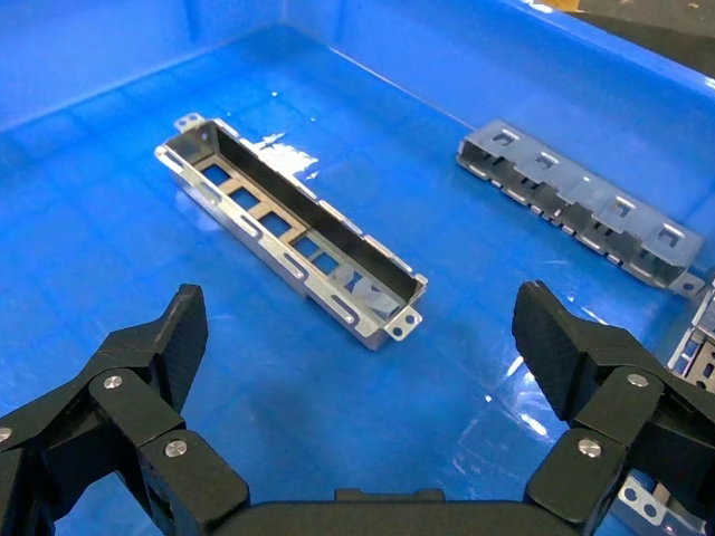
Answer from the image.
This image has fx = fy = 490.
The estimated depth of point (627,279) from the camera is 22.8 centimetres.
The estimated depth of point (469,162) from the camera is 25.4 centimetres.
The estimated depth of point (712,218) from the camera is 22.3 centimetres.
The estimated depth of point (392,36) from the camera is 28.6 centimetres.
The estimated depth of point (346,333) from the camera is 19.2 centimetres.
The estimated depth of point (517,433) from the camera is 17.7 centimetres.
